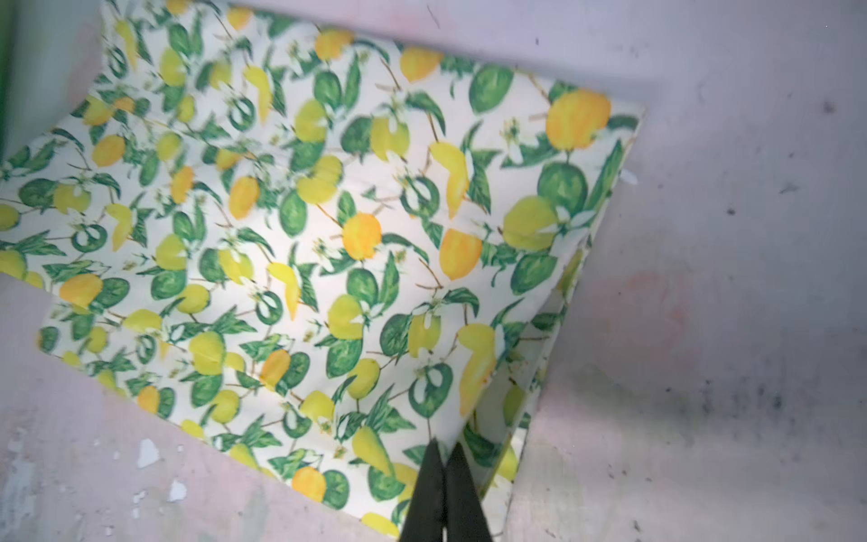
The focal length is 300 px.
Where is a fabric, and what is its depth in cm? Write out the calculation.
Pixel: (305, 211)
Opposite edges: (217, 447), (356, 35)
Size in the image = sqrt((356 - 217)^2 + (447 - 35)^2) = 435 px
Real size: about 23.0 cm
Depth = focal length * real size / size in the image = 300 * 23.0 / 435 = 15.9 cm
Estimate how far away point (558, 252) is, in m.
0.133
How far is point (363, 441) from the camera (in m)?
0.145
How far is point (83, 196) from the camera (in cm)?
20.9
